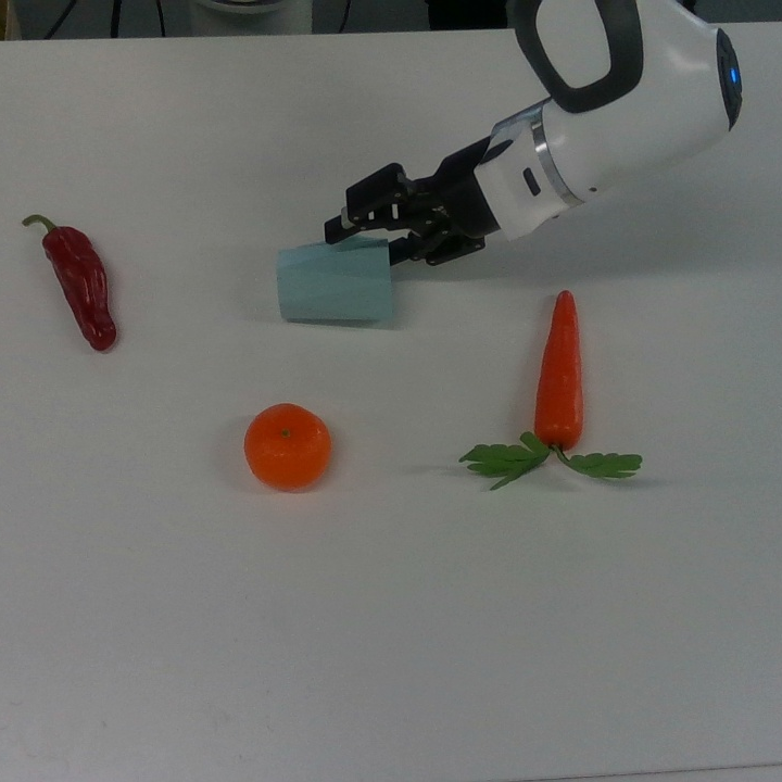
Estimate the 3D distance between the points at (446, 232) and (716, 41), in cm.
26.4
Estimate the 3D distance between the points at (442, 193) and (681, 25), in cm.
21.7
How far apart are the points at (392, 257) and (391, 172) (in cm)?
12.7
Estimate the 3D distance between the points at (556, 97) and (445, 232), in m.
0.167
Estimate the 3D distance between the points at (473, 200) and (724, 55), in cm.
21.1
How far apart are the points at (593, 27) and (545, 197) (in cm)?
12.6
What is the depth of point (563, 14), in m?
0.685
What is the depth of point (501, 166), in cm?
71.9
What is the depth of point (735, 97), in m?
0.693
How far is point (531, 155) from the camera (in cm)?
73.9
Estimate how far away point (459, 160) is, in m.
0.799
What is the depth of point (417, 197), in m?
0.814
